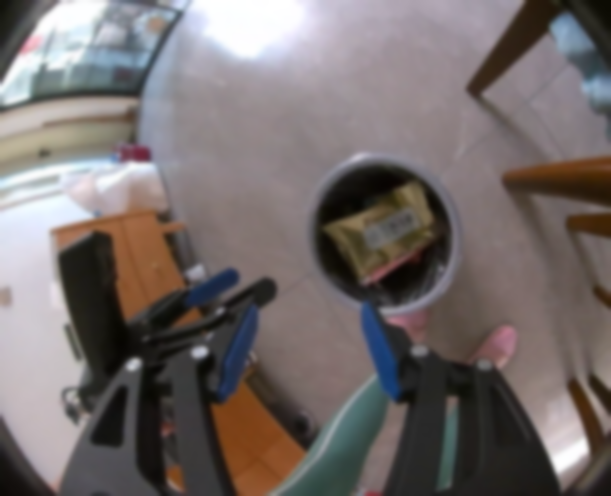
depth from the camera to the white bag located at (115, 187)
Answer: 82.0cm.
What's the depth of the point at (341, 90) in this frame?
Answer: 51.1cm.
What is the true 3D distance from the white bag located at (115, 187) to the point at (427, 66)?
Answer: 130.9cm.
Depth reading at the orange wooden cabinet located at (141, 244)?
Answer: 78.4cm.
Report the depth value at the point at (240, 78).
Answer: 68.2cm.
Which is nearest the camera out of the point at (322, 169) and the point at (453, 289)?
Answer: The point at (453, 289).
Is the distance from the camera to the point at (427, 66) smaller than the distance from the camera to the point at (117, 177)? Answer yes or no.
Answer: Yes.
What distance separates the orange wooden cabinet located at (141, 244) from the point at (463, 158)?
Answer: 110.5cm.
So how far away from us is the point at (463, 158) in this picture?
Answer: 40.2cm.
